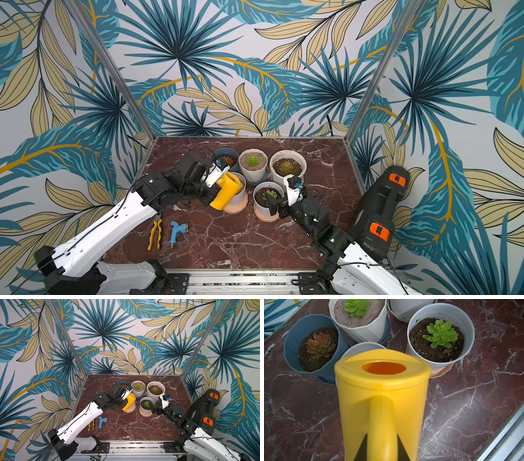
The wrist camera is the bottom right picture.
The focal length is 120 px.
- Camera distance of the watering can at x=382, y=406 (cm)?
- ~7.4 centimeters
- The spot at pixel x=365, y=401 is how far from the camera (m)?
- ~0.085 meters
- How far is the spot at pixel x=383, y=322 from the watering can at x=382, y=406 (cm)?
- ~26.2 centimeters
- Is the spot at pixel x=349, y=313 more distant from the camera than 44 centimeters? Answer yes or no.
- no
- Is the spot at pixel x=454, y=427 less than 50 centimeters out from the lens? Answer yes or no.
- yes
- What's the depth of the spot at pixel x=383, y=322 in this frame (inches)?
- ~11.3 inches
